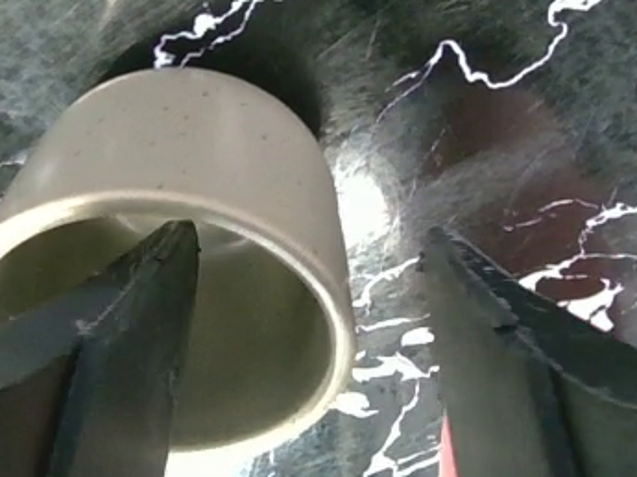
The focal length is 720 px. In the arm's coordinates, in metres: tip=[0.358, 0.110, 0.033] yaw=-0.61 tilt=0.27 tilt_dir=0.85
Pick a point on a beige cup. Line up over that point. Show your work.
Beige cup: pixel (161, 145)
Spot straight below the gripper: (313, 235)
Gap right in the image ≈ -0.026 m
Gap up in the image ≈ 0.033 m
Image right, in the arm's axes = (cos(yaw), sin(yaw)) = (cos(-0.61), sin(-0.61)) = (0.820, -0.573)
Image up, in the arm's axes = (-sin(yaw), cos(yaw)) = (0.573, 0.820)
Move = gap right · image right + gap up · image up = -0.026 · (0.820, -0.573) + 0.033 · (0.573, 0.820) = (-0.002, 0.042) m
Goal = tip + move = (0.358, 0.110) + (-0.002, 0.042) = (0.356, 0.152) m
Length of the move = √((-0.002)² + 0.042²) = 0.042 m
Already lined up (within 0.02 m)? 0.042 ≥ 0.02, so no
